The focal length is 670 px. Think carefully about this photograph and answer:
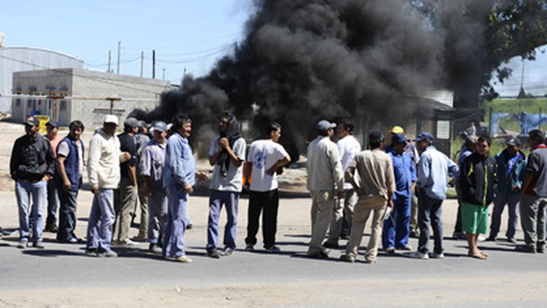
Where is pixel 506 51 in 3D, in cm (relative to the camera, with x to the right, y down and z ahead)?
(1002, -440, 2870)

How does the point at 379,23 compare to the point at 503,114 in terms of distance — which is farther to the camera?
the point at 503,114

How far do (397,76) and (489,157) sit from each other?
11.1 metres

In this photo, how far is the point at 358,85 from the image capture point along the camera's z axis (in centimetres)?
1961

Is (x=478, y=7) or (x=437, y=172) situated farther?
(x=478, y=7)

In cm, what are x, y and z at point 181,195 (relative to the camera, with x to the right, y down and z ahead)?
(-109, 49, 788)

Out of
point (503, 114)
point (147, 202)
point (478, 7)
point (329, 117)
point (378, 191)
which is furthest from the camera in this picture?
point (503, 114)

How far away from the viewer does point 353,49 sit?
20.8 m

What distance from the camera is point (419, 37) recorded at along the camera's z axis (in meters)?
21.1

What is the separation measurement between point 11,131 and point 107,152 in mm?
28186

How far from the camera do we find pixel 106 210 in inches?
314

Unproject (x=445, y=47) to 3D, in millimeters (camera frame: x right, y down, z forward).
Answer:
(5795, -3577, 22453)

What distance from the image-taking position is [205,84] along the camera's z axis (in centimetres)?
2062

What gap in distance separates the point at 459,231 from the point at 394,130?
2.16 meters

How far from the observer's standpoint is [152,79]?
4669 cm

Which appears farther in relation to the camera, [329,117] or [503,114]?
[503,114]

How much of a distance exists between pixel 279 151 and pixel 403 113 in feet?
44.5

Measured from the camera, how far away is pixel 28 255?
26.2ft

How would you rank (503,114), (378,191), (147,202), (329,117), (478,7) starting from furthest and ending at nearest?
1. (503,114)
2. (478,7)
3. (329,117)
4. (147,202)
5. (378,191)

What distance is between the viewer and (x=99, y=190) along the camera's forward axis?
798cm

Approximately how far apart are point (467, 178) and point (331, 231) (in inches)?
80.1

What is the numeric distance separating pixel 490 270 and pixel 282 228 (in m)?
4.39

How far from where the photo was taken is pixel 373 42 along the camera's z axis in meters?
20.9
